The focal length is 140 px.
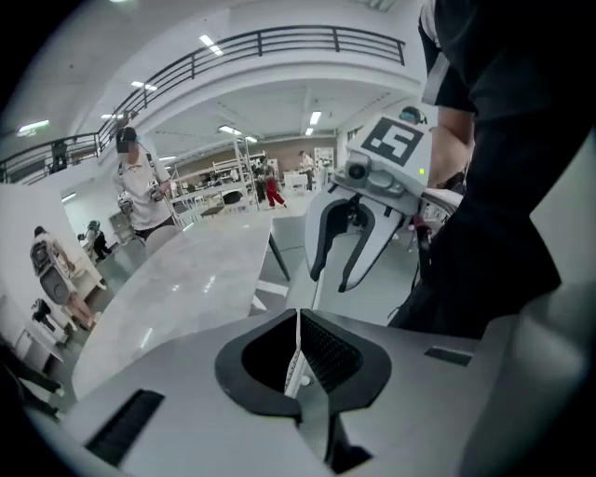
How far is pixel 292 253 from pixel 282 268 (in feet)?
1.60

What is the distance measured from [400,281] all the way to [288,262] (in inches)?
47.35

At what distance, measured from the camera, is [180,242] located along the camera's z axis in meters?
0.67

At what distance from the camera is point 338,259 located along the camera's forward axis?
153.8cm

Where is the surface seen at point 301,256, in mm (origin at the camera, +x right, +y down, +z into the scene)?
(36, 195, 1633)

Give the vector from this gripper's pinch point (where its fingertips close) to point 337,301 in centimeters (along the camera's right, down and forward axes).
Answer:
(33.2, 47.7, 102.7)

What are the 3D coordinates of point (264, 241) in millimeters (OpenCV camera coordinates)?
(-143, 7, 579)

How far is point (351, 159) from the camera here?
134mm

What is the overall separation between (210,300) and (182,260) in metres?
0.33

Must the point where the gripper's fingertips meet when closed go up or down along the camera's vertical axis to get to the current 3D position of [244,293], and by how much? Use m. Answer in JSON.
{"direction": "down", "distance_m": 0.094}

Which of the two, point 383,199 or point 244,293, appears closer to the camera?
point 383,199

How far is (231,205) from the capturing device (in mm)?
2593

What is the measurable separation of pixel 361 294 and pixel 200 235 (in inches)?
51.82

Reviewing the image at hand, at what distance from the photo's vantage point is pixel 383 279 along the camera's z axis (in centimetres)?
125.0

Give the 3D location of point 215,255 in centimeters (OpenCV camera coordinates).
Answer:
(-33.6, 6.4, 52.4)

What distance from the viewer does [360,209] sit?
0.497ft

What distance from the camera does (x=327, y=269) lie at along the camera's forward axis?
144.7cm

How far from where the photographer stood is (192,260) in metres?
0.51

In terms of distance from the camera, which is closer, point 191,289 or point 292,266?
point 191,289

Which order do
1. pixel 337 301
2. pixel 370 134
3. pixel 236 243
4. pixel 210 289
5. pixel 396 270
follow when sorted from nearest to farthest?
pixel 370 134, pixel 210 289, pixel 236 243, pixel 337 301, pixel 396 270

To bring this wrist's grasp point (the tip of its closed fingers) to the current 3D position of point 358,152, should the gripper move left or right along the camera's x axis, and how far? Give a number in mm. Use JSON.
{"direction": "right", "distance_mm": 57}

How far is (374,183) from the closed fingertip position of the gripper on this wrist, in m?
0.14

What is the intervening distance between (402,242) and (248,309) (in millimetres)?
2048

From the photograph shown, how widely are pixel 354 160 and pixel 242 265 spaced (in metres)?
0.44

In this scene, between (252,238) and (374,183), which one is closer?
(374,183)

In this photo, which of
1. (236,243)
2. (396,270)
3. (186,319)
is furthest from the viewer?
(396,270)

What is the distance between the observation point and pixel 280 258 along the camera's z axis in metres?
1.14
